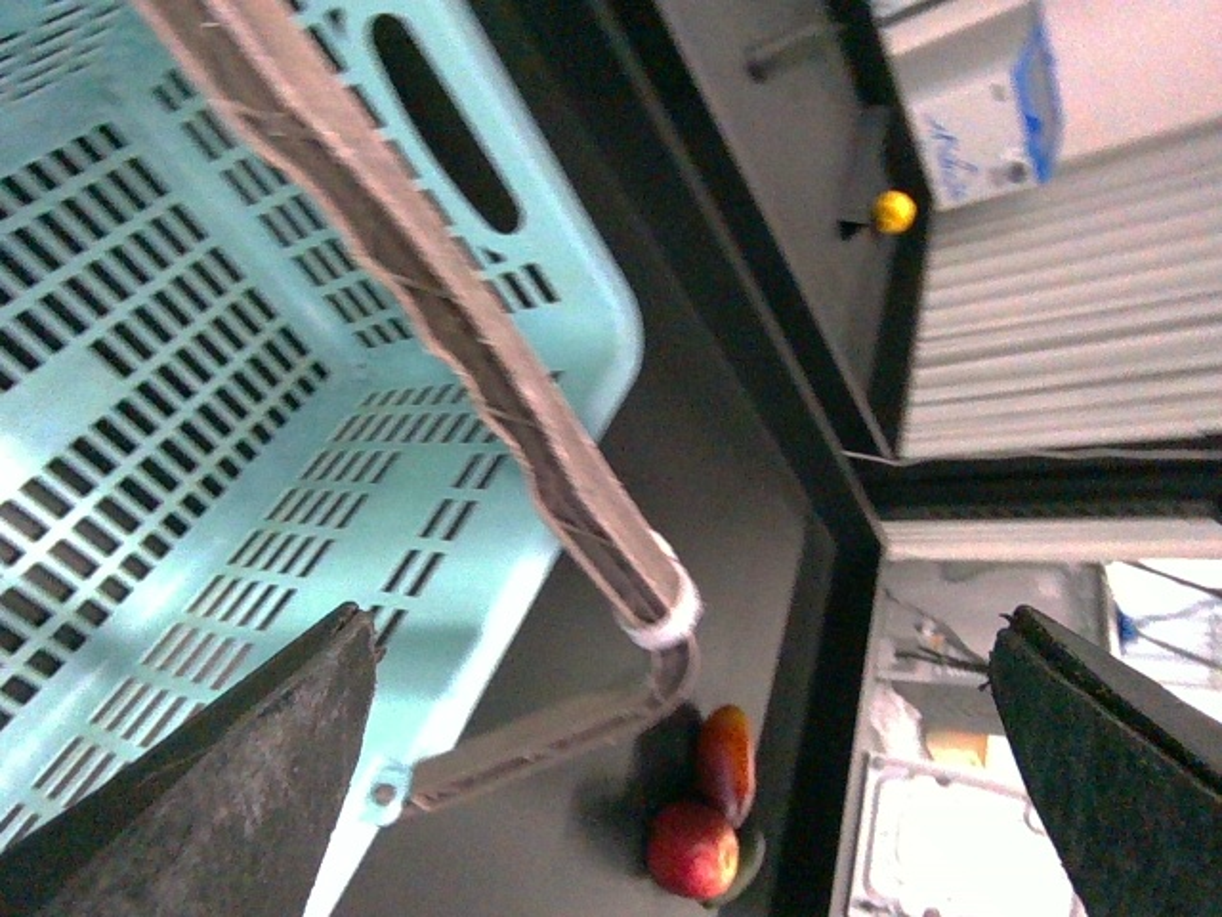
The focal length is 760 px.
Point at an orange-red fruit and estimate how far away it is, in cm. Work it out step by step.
Position in the image: (722, 746)
Opposite edges: (725, 705), (725, 816)
Size in the image = 816 − 705 = 111 px
Physical size ≈ 10.2 cm
Depth = focal length × physical size / size in the image = 760 × 10.2 / 111 = 69.8 cm
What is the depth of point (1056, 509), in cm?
97.6
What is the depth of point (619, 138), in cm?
71.0
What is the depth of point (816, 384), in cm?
102.0
